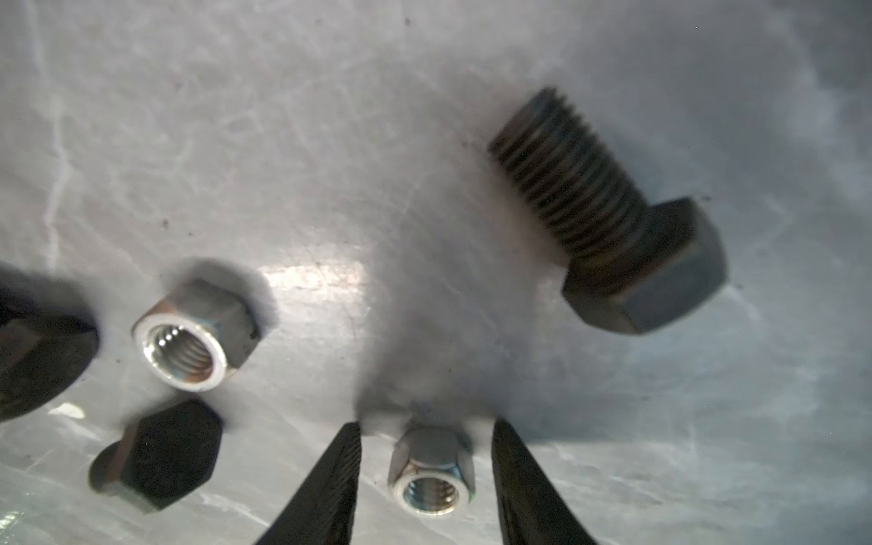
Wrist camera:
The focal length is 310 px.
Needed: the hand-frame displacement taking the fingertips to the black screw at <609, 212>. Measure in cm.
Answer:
The TCP reaches the black screw at <609, 212> after a tool-frame translation of 3.1 cm to the right, 7.2 cm up and 1.3 cm back.
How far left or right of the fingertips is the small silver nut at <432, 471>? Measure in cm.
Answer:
The side-to-side move that centers the gripper on the small silver nut at <432, 471> is 0.3 cm to the right.
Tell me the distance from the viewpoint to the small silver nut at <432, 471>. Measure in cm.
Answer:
In this image, the depth of the small silver nut at <432, 471> is roughly 8.6 cm.
